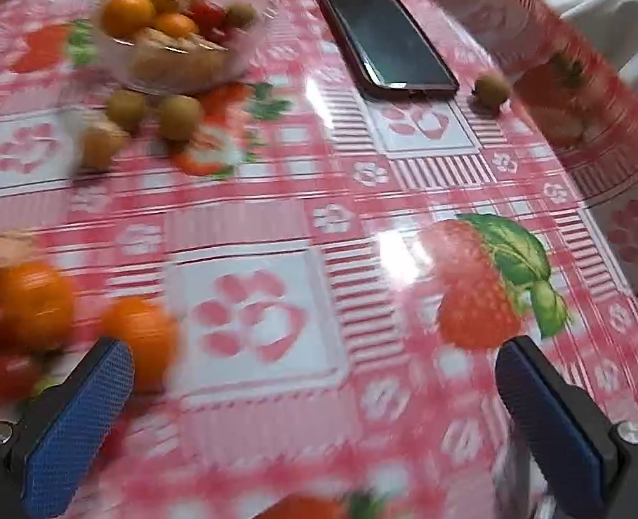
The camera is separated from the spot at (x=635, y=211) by 23.3cm.
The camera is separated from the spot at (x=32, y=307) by 14.1cm.
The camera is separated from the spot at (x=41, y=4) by 29.4cm.
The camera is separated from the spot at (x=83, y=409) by 8.3cm.
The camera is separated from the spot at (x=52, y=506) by 6.3cm.
